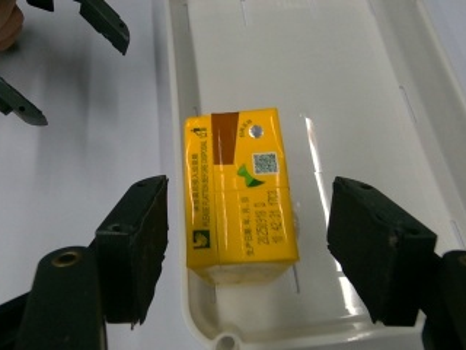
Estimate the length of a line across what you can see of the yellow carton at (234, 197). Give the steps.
Real size ≈ 3.8 cm
Endpoints: (187, 202), (288, 192)
Size in the image = √((288 - 187)² + (202 - 192)²) = 101 px
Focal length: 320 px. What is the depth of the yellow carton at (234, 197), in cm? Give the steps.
Distance from the camera = focal length · real size / size in the image = 320 · 3.8 / 101 = 12.0 cm
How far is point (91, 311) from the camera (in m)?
0.05
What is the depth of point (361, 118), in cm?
25.3
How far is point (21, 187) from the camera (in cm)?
24.2
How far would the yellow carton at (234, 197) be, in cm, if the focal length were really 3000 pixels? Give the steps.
Distance from the camera = focal length · real size / size in the image = 3000 · 3.8 / 101 = 112.9 cm
